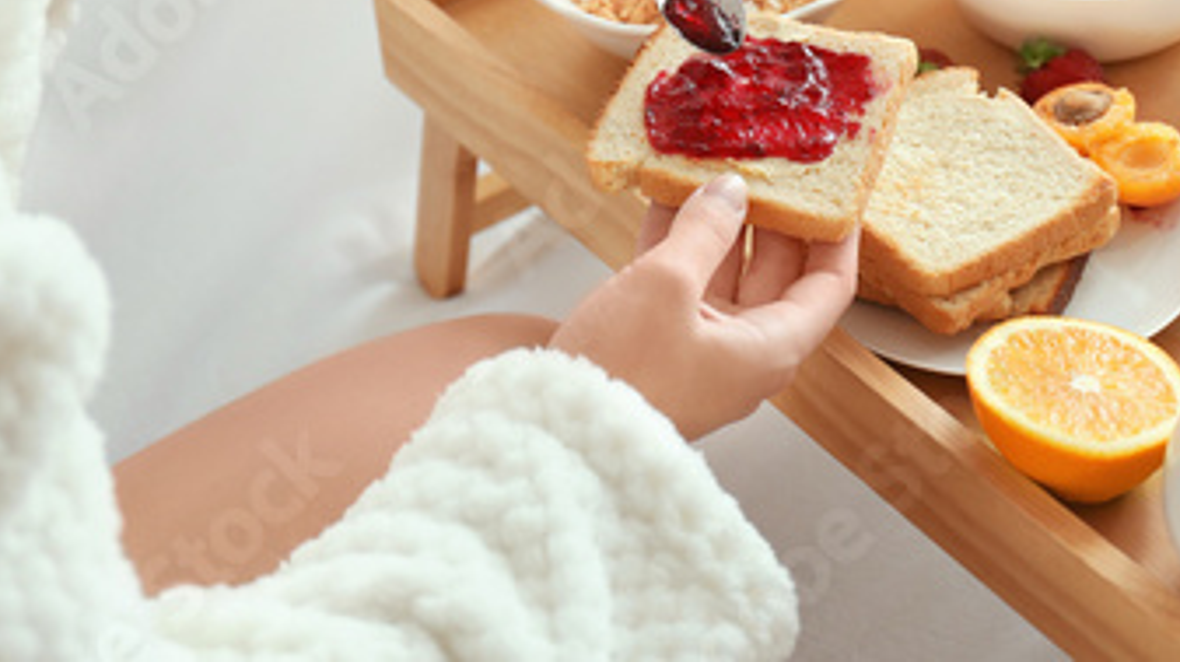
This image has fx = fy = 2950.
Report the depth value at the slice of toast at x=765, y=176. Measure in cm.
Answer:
Looks like 104.6 cm.
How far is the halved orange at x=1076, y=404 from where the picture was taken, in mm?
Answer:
It's roughly 974 mm from the lens.
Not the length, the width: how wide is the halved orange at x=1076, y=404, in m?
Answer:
0.071 m, roughly.
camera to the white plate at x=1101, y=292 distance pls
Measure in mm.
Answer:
The depth is 1059 mm.
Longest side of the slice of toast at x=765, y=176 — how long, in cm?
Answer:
Best guess, 10.7 cm.
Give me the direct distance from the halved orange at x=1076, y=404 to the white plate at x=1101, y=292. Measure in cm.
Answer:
Around 9.2 cm.
